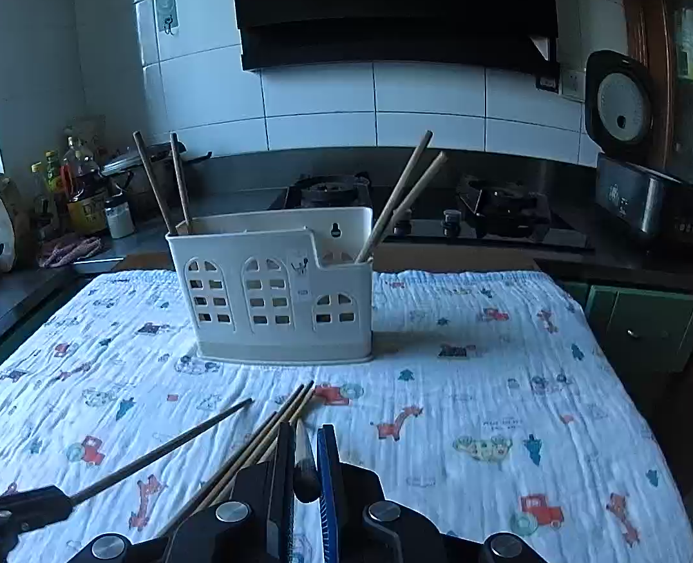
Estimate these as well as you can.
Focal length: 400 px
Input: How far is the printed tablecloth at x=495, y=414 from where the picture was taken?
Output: approx. 0.320 metres
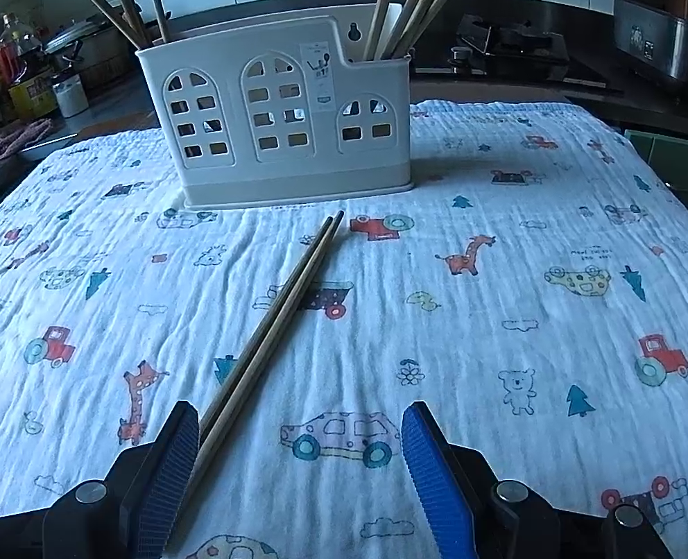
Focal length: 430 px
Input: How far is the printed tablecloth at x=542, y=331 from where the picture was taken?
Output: approx. 0.219 metres
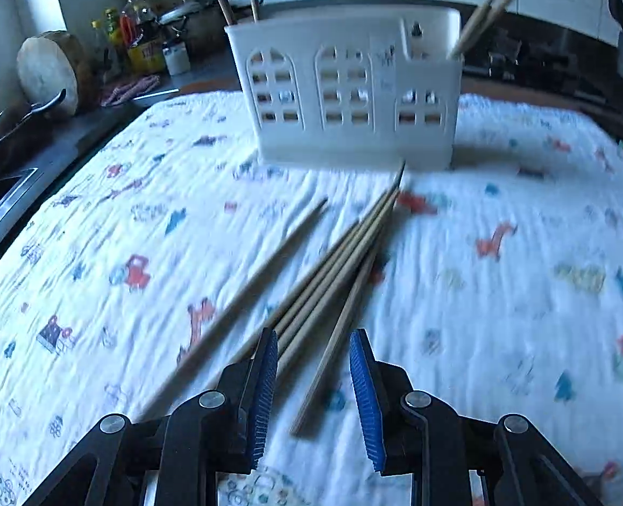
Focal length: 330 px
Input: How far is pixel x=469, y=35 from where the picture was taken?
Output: approx. 0.190 metres
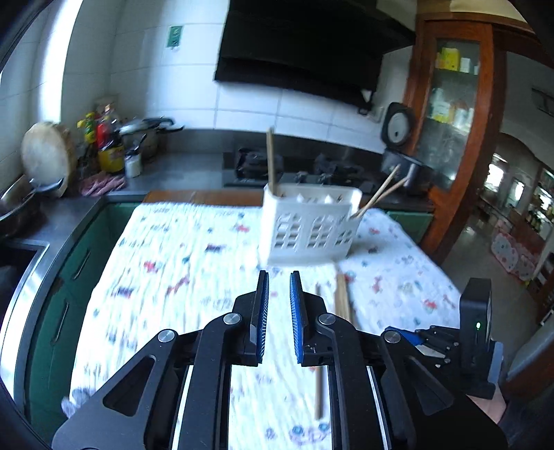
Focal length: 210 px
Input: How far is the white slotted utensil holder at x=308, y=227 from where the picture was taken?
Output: approx. 0.367 metres
